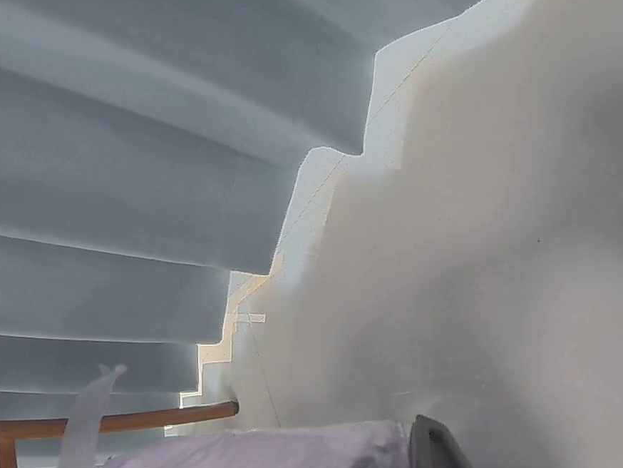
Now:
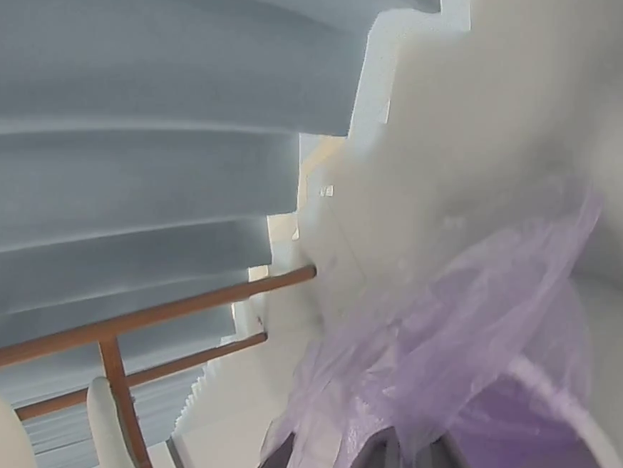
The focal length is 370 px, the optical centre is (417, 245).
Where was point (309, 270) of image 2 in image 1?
[232, 406]
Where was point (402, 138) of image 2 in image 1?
[325, 284]
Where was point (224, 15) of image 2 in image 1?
[139, 139]
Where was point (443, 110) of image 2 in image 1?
[366, 259]
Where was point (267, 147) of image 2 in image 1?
[191, 274]
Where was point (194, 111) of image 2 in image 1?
[98, 235]
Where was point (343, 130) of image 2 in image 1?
[265, 268]
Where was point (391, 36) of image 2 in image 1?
[323, 171]
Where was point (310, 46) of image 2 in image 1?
[233, 178]
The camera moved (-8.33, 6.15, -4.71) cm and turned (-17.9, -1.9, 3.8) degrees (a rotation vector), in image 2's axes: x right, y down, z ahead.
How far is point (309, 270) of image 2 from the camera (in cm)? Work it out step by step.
Same point in image 1: (232, 406)
Lens distortion: too large to triangulate
Estimated depth ~ 70.5 cm
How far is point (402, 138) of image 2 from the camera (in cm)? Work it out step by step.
Same point in image 1: (325, 284)
Lens distortion: small
With the camera's turn undone = (325, 284) rotated by (17.9, 1.9, -3.8) degrees = (336, 173)
Parallax in x = 336 - 402 = -66 px
Pixels from centre = 336 - 417 = -81 px
Depth = (focal length * move right - pixels from centre * move ahead) / parallax = (370 * (-8.33) - (-81) * (-4.71)) / (-66) = (-3082.1 - 381.51) / (-66) = -3463.61 / (-66) = 52.5 cm
